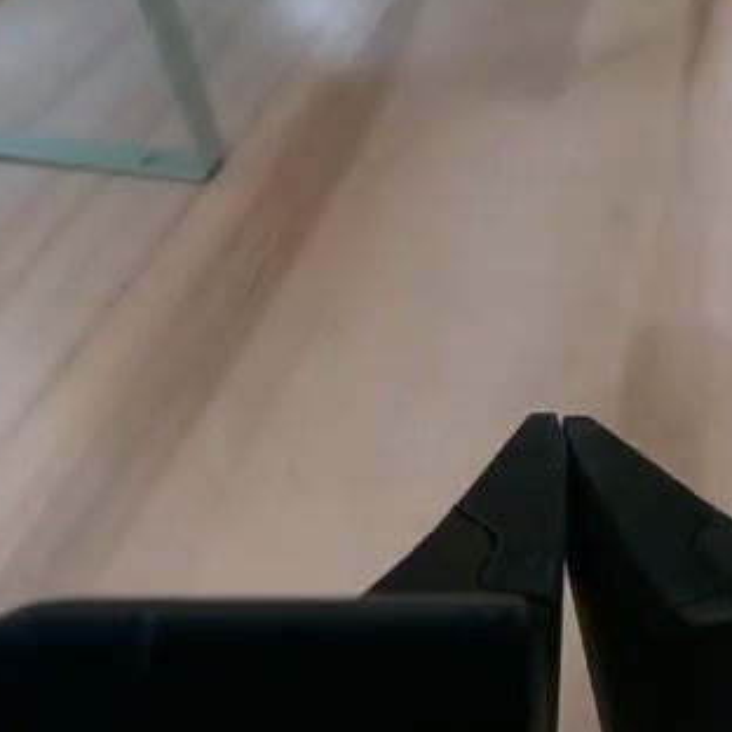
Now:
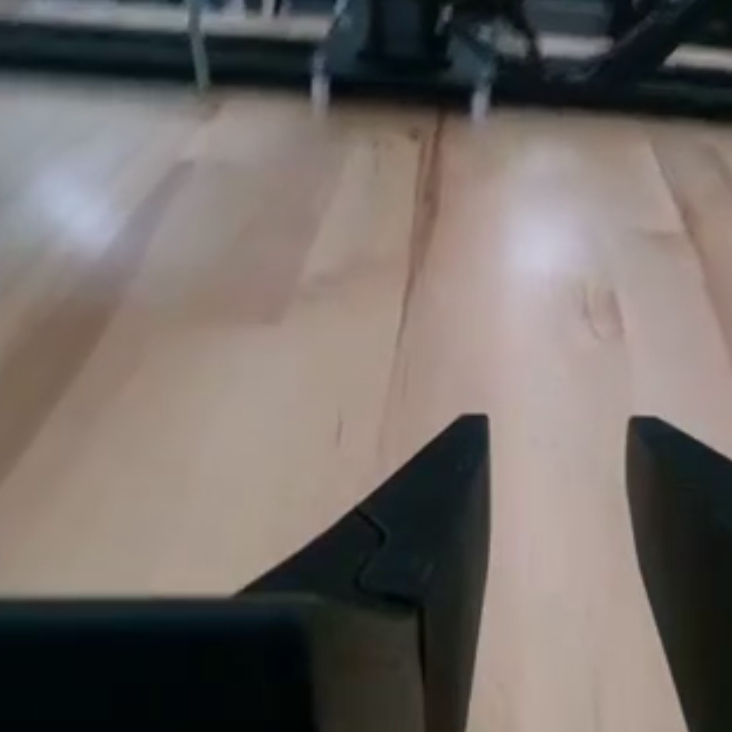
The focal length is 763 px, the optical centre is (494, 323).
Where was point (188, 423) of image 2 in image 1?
[473, 192]
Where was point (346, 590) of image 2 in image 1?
on the gripper
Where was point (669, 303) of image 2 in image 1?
out of view
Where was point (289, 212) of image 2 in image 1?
out of view
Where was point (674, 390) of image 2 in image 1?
out of view
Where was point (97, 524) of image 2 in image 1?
[398, 278]
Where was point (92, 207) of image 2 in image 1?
out of view
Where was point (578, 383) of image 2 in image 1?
out of view
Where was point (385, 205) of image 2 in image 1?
out of view
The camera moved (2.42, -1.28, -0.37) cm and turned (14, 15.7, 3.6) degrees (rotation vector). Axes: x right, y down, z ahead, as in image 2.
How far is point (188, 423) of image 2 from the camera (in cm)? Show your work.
Match in image 1: (473, 192)
Lens distortion: small
Without the rotation = (473, 192) rotated by (-14, -15.7, -3.6) degrees = (255, 388)
Disparity in x = 255 - 188 = 67 px
Pixels from centre = 255 - 494 = -239 px
Depth = (focal length * move right - pixels from centre * move ahead) / disparity = (763 * 2.42 - (-239) * (-0.37)) / 67 = (1846.46 - 88.43) / 67 = 1758.03 / 67 = 26.2 cm
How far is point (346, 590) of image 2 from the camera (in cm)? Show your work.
Match in image 1: it moves with the camera, so can't triangulate
Depth by eye: about 6.1 cm
